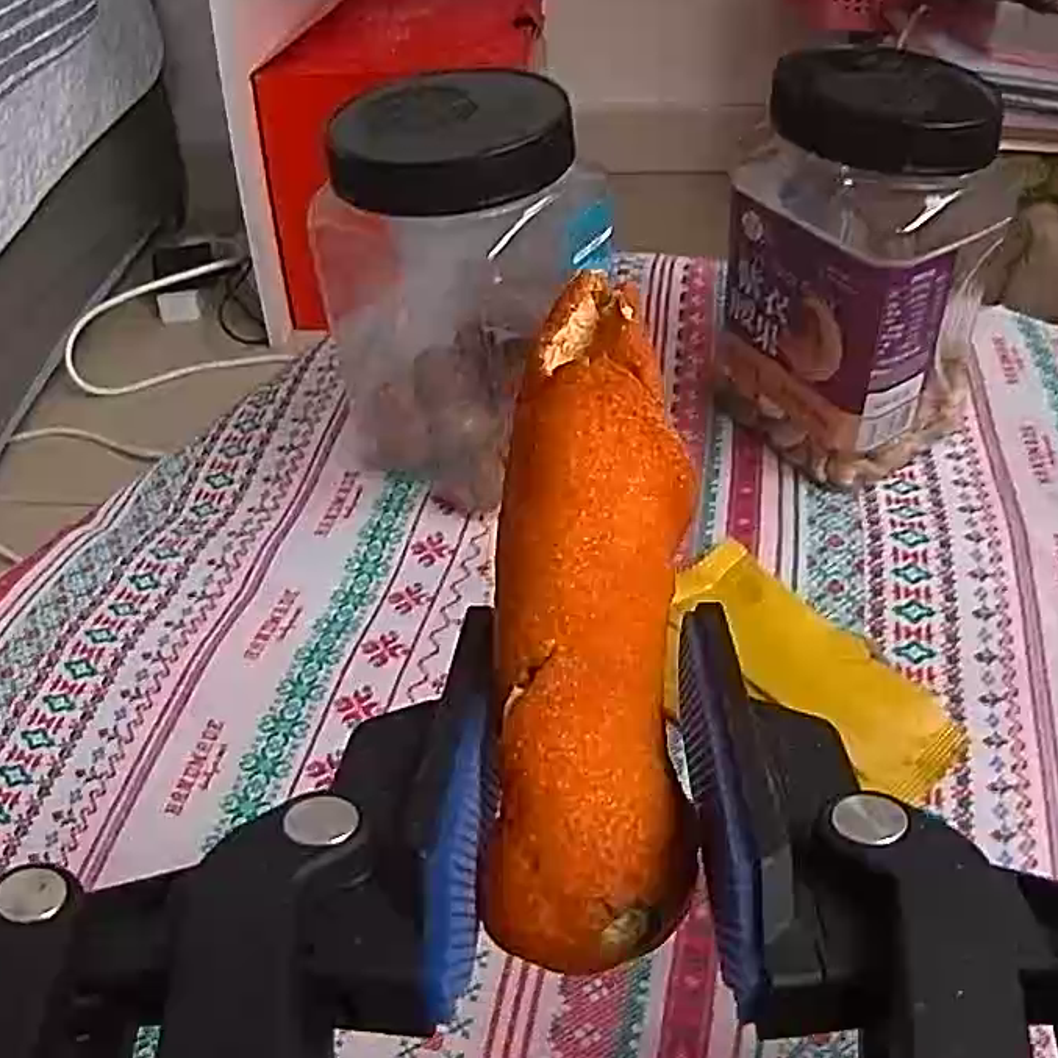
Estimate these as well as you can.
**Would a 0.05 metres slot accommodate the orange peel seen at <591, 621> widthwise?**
yes

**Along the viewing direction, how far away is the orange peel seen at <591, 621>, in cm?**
10.0 centimetres

